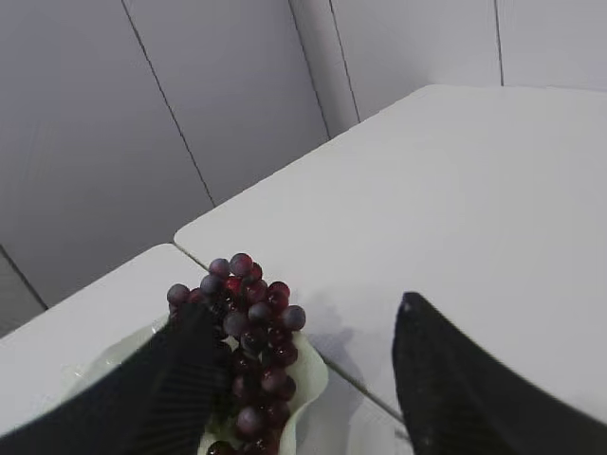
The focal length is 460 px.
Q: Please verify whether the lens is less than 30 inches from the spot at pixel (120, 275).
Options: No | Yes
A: Yes
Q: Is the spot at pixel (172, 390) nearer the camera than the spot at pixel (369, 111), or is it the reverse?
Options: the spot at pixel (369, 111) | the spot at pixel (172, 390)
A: the spot at pixel (172, 390)
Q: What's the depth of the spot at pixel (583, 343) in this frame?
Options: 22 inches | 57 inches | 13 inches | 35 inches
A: 13 inches
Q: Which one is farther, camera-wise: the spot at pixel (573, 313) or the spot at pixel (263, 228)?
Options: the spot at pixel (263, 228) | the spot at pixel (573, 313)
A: the spot at pixel (263, 228)
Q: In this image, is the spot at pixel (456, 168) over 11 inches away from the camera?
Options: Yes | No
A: Yes
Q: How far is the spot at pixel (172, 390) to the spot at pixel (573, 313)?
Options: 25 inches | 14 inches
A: 14 inches
